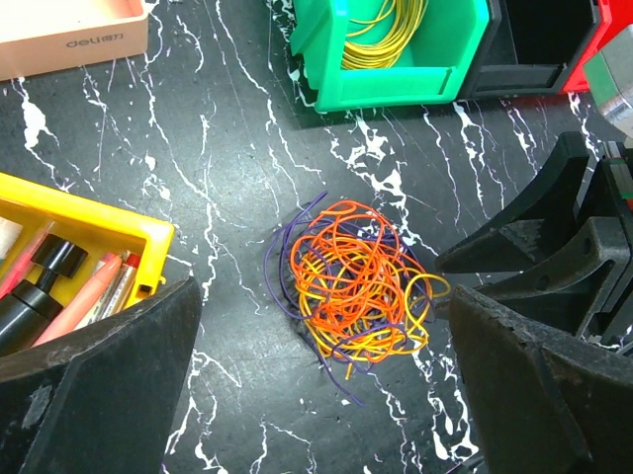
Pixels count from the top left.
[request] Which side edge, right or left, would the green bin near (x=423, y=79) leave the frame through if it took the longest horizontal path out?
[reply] left
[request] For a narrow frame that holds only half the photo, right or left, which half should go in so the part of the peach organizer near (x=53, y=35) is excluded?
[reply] right
